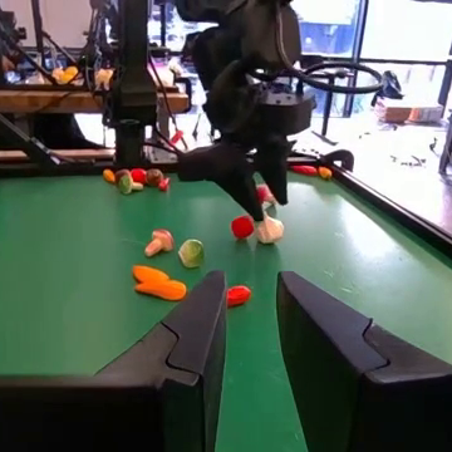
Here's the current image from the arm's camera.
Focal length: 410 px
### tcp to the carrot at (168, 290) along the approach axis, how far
24.7 centimeters forward.

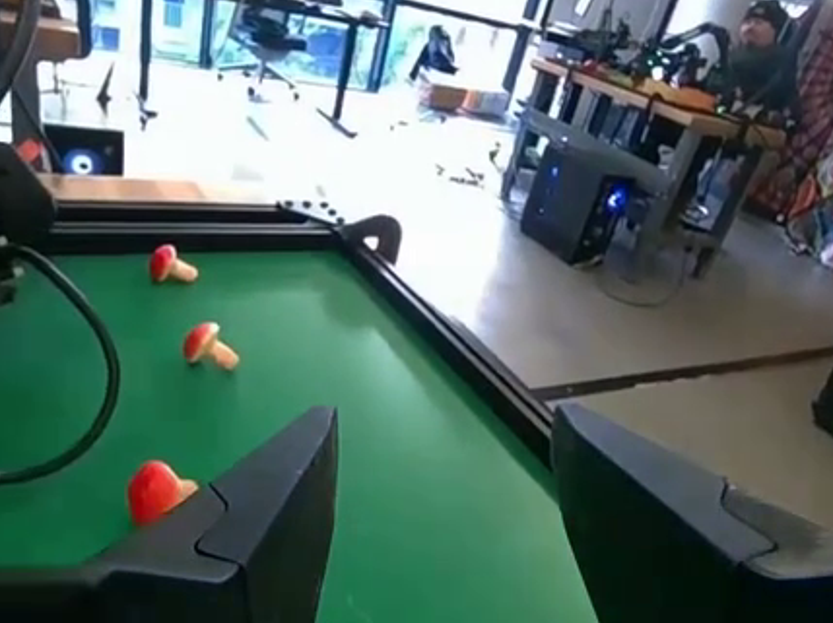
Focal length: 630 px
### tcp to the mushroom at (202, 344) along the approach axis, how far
28.0 centimeters forward.

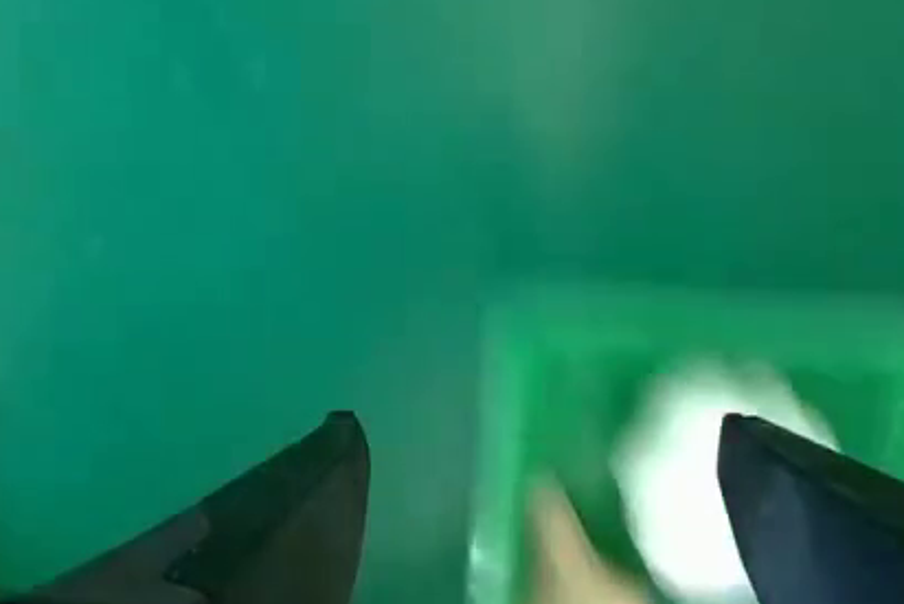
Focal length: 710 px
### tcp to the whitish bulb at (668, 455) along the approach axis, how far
9.6 centimeters forward.

